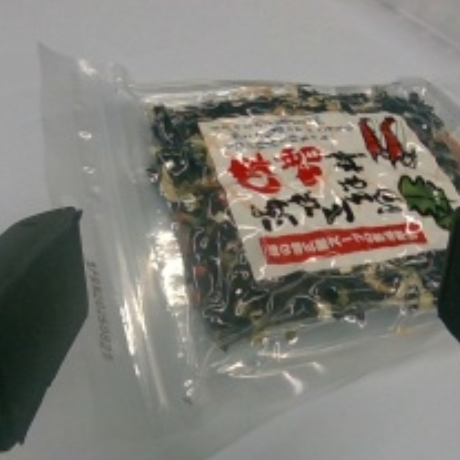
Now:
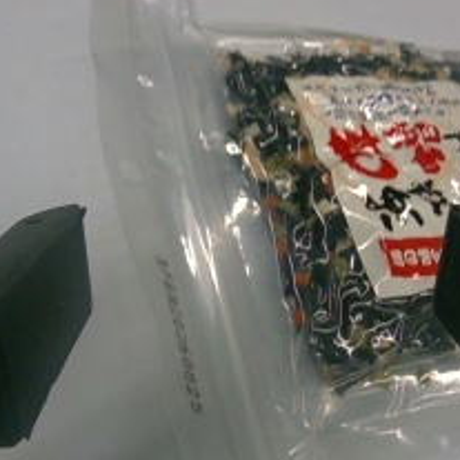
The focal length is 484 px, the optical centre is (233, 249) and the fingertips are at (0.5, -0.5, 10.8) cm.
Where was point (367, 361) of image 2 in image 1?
[246, 325]
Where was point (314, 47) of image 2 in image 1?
[224, 95]
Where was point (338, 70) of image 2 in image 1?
[242, 111]
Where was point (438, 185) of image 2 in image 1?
[315, 194]
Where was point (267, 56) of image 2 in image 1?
[185, 106]
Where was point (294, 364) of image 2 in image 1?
[189, 330]
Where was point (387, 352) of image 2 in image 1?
[261, 318]
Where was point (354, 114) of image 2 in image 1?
[251, 145]
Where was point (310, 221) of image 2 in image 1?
[207, 228]
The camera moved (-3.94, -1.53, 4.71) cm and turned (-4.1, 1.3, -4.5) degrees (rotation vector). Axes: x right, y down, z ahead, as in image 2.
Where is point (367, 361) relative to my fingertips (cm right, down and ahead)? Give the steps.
Same point in image 1: (246, 325)
Lens distortion: small
Without the rotation = (246, 325) rotated by (4.1, -1.3, 4.5) degrees = (230, 290)
Disparity in x = 230 − 367 = -137 px
Pixels from centre = 230 − 233 = -3 px
Depth = (focal length × move right − pixels from centre × move ahead) / disparity = (484 × (-3.94) − (-3) × 4.71) / (-137) = (-1906.96 − (-14.13)) / (-137) = -1892.83 / (-137) = 13.8 cm
Right of the camera = (x − centre x) × depth / focal length = (367 − 233) × 13.8 / 484 = 3.8 cm
Down from the camera = (y − centre y) × depth / focal length = (361 − 249) × 13.8 / 484 = 3.2 cm
Offset = (right, down, depth) − fingertips = (3.8, 3.2, 13.8) − (0.5, -0.5, 10.8) = (3.3, 3.7, 3.0) cm
Between the fingers? no
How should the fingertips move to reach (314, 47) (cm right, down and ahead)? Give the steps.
Same point in image 1: (224, 95)
Lens distortion: small
Without the rotation = (224, 95) rotated by (4.1, -1.3, 4.5) degrees = (226, 55)
Disparity in x = 226 − 314 = -88 px
Pixels from centre = 226 − 233 = -7 px
Depth = (focal length × move right − pixels from centre × move ahead) / disparity = (484 × (-3.94) − (-7) × 4.71) / (-88) = (-1906.96 − (-32.97)) / (-88) = -1873.99 / (-88) = 21.3 cm
Right of the camera = (x − centre x) × depth / focal length = (314 − 233) × 21.3 / 484 = 3.6 cm
Down from the camera = (y − centre y) × depth / focal length = (47 − 249) × 21.3 / 484 = -8.9 cm
Offset = (right, down, depth) − fingertips = (3.6, -8.9, 21.3) − (0.5, -0.5, 10.8) = (3.1, -8.4, 10.5) cm
Between the fingers? no
